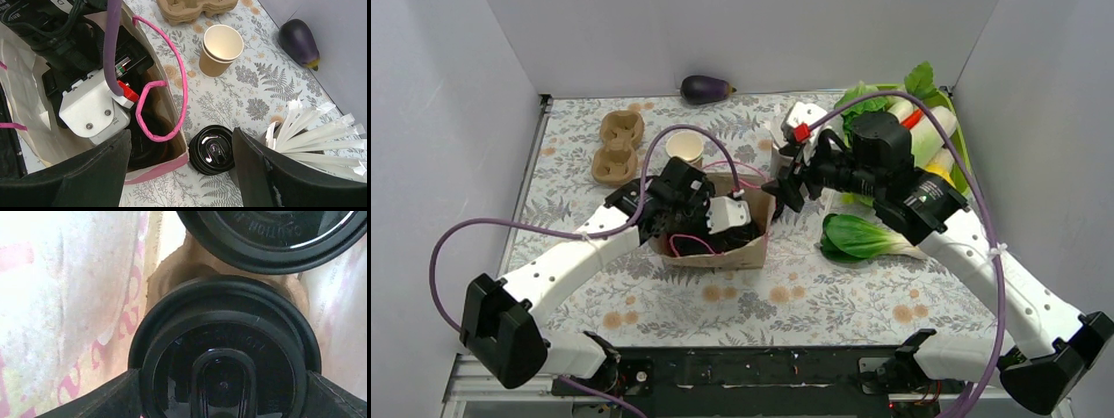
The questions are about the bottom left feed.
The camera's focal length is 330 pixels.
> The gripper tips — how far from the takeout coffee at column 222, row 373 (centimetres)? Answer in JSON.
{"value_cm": 0.6}
